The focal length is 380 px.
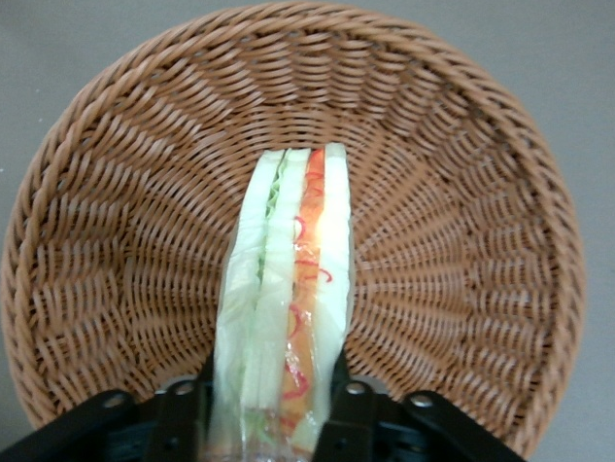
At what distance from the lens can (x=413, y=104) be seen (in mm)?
209

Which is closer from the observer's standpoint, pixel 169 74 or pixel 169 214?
pixel 169 74

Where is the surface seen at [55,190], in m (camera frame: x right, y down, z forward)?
(-0.122, -0.020, 0.183)

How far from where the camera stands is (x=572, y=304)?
19.3 cm

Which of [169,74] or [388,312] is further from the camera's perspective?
[388,312]

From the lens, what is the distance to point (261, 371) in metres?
0.127

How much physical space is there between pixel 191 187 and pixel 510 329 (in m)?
0.204

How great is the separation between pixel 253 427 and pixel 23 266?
142mm

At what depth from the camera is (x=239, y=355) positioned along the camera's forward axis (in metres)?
0.130

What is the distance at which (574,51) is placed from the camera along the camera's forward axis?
0.250m

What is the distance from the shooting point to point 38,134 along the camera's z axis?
0.230m

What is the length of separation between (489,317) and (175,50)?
0.226 m

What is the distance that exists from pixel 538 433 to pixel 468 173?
14.4 centimetres

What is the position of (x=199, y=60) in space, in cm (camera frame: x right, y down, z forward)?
(-5.3, -8.4, 18.8)

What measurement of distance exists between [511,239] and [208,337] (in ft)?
0.612

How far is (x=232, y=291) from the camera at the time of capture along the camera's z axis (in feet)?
0.466

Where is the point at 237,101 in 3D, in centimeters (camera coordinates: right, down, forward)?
(-4.0, -7.4, 21.6)

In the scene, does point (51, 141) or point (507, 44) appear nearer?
point (51, 141)

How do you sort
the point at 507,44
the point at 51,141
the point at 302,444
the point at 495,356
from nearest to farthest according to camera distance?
1. the point at 302,444
2. the point at 51,141
3. the point at 495,356
4. the point at 507,44

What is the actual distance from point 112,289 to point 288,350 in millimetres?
143

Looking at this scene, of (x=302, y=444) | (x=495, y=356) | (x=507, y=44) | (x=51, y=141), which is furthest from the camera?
(x=507, y=44)

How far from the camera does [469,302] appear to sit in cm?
23.6

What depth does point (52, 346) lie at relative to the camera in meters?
0.193
